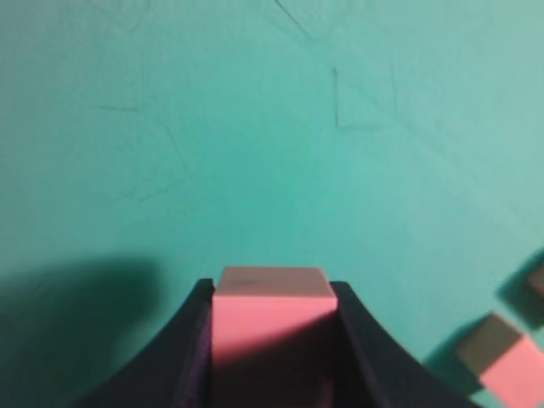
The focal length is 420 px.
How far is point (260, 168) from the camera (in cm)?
21.7
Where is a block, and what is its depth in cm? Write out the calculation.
Location: (273, 314)
Endpoints: (212, 337), (332, 337)
Size in the image = 332 - 212 = 120 px
Physical size: about 3.0 cm
Distance = focal length * physical size / size in the image = 420 * 3.0 / 120 = 10.5 cm
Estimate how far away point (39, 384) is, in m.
0.226
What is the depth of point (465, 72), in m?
0.214
